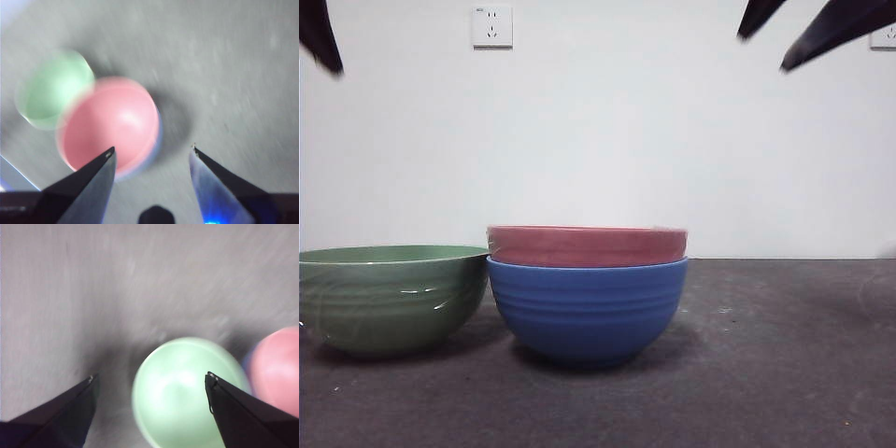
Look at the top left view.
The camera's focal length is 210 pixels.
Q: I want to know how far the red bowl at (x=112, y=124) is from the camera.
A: ~39 centimetres
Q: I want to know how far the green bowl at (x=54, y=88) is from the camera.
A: ~45 centimetres
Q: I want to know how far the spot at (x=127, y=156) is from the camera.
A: ~35 centimetres
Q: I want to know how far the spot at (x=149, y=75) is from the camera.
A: ~42 centimetres
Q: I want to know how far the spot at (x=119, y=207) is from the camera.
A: ~34 centimetres
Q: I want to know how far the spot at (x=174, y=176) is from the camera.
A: ~34 centimetres
